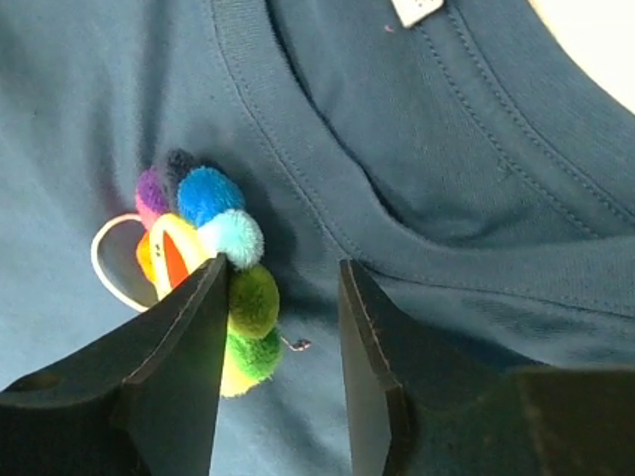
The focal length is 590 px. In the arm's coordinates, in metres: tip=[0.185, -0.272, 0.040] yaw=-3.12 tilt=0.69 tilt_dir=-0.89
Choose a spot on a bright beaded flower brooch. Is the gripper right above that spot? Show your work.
Bright beaded flower brooch: at (200, 235)
Where the gripper would land: (318, 245)
Offset right in the image ≈ -0.021 m
Offset up in the image ≈ 0.008 m
Image right, in the arm's axes = (cos(yaw), sin(yaw)) = (cos(-3.12), sin(-3.12)) = (-1.000, -0.022)
Image up, in the arm's axes = (-sin(yaw), cos(yaw)) = (0.022, -1.000)
Move = offset right · image right + offset up · image up = -0.021 · (-1.000, -0.022) + 0.008 · (0.022, -1.000) = (0.021, -0.008) m
Target = tip + move = (0.185, -0.272) + (0.021, -0.008) = (0.206, -0.280) m
Length of the move = √(0.021² + (-0.008)²) = 0.022 m
Lined up (within 0.02 m)? 0.022 ≥ 0.02, so no
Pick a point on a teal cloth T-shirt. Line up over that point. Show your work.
Teal cloth T-shirt: at (6, 58)
Where the gripper would land: (318, 245)
Offset right in the image ≈ -0.114 m
Offset up in the image ≈ 0.046 m
Image right, in the arm's axes = (cos(yaw), sin(yaw)) = (cos(-3.12), sin(-3.12)) = (-1.000, -0.022)
Image up, in the arm's axes = (-sin(yaw), cos(yaw)) = (0.022, -1.000)
Move = offset right · image right + offset up · image up = -0.114 · (-1.000, -0.022) + 0.046 · (0.022, -1.000) = (0.115, -0.043) m
Target = tip + move = (0.185, -0.272) + (0.115, -0.043) = (0.300, -0.315) m
Length of the move = √(0.115² + (-0.043)²) = 0.123 m
Lined up before the move (within 0.02 m)? 0.123 ≥ 0.02, so no
